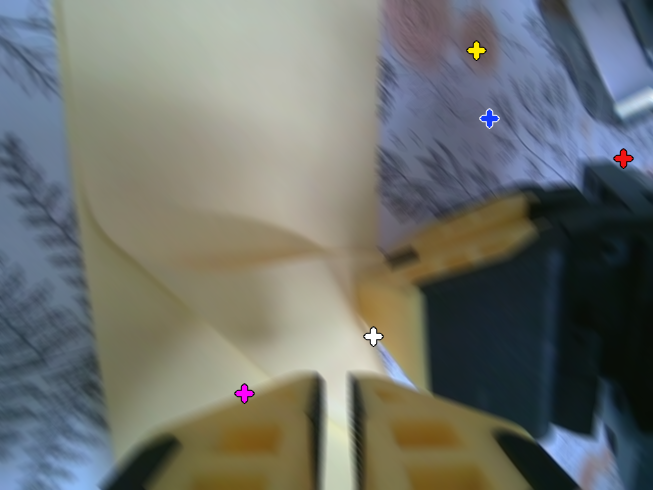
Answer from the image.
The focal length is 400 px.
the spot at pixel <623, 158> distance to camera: 0.293 m
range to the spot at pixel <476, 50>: 0.176 m
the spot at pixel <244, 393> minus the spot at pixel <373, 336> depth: -0.031 m
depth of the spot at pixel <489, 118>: 0.187 m
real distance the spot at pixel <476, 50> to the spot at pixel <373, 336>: 0.134 m
